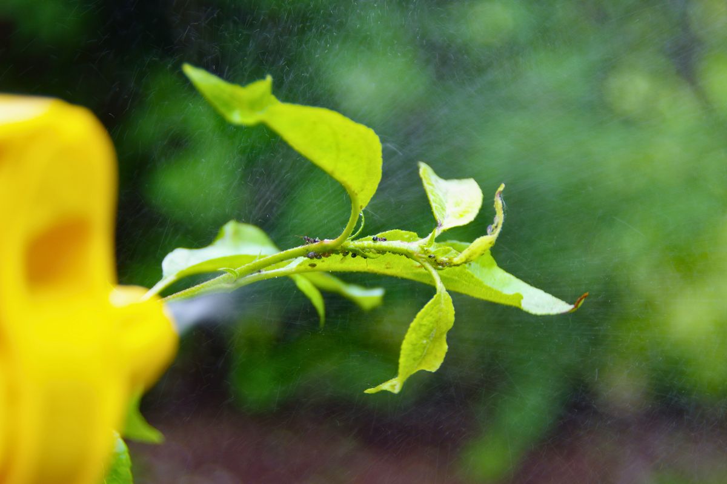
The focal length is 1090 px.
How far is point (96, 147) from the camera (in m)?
0.217
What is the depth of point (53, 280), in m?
0.227
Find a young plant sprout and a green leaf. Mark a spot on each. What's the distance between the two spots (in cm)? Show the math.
Young plant sprout: pixel (374, 253), depth ≈ 31.2 cm
Green leaf: pixel (302, 131), depth ≈ 25.8 cm
Gap in the image plane ≈ 3.4 cm
Depth gap = 31.2 − 25.8 = 5.4 cm
Straight-line distance = √(gap in the image plane² + depth gap²) = √(3.4² + 5.4²) = 6.4 cm
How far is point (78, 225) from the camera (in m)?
0.221
